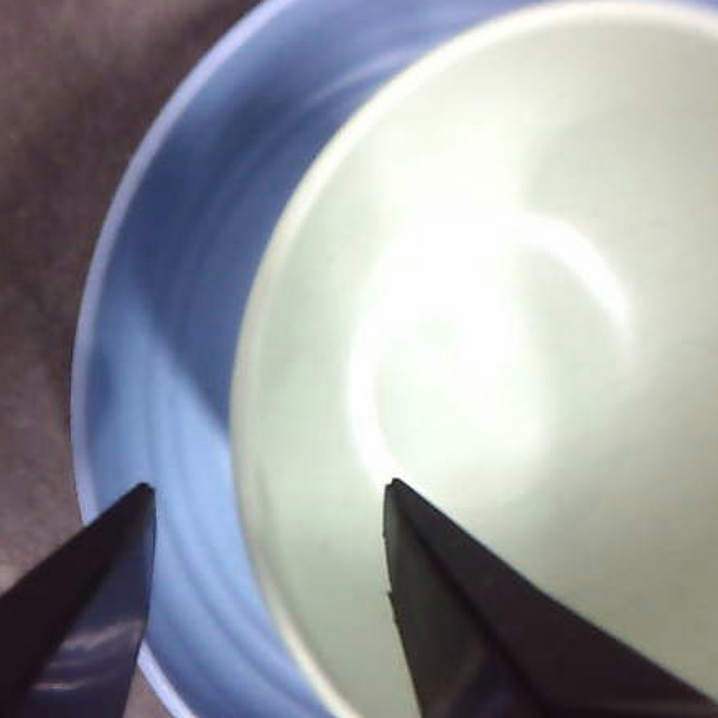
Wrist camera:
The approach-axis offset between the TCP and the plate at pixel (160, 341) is 40 mm.
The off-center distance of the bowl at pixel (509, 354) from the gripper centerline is 56 mm to the right.
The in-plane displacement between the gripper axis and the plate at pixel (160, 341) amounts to 24 mm to the left and 13 mm up.
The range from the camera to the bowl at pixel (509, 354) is 181 mm.
